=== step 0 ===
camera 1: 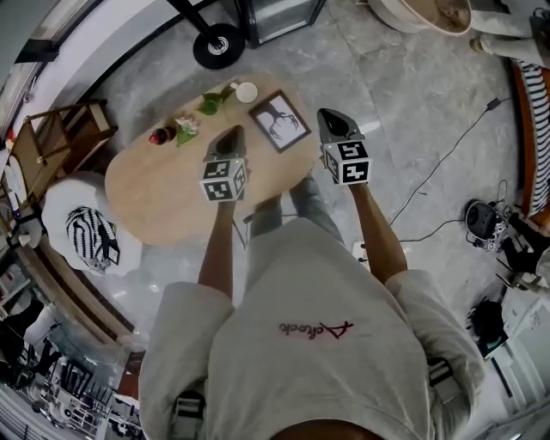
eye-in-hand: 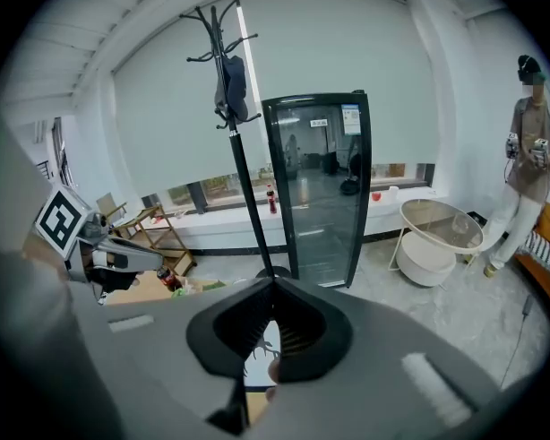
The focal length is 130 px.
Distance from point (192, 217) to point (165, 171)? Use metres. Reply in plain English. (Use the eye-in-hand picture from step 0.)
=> Looks like 0.53 meters.
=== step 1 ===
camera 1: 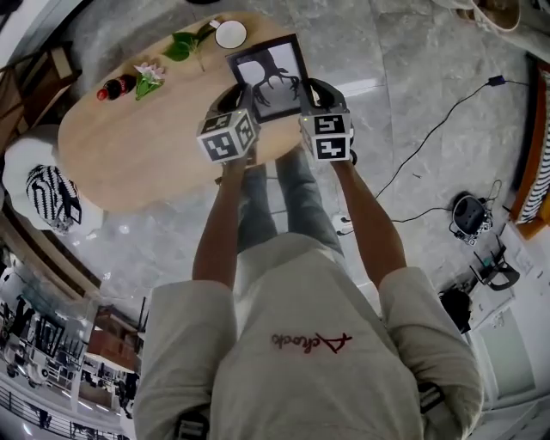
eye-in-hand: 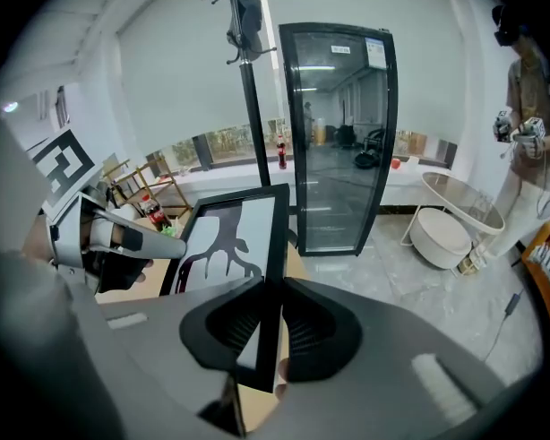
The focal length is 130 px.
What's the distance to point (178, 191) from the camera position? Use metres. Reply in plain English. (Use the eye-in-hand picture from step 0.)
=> 1.39 meters.
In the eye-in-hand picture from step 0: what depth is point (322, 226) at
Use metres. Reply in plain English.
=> The camera is 0.56 meters from point (322, 226).
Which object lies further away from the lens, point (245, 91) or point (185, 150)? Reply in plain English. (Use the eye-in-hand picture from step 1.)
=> Looks like point (185, 150).
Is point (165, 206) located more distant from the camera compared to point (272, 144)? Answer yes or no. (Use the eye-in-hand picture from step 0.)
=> Yes.
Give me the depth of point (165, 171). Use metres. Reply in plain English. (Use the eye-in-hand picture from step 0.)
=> It's about 1.05 meters away.
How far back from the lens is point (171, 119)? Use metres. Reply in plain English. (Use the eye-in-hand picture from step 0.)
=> Close to 0.80 meters.
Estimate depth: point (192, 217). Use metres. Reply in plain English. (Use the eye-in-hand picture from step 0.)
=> 1.28 meters, roughly.
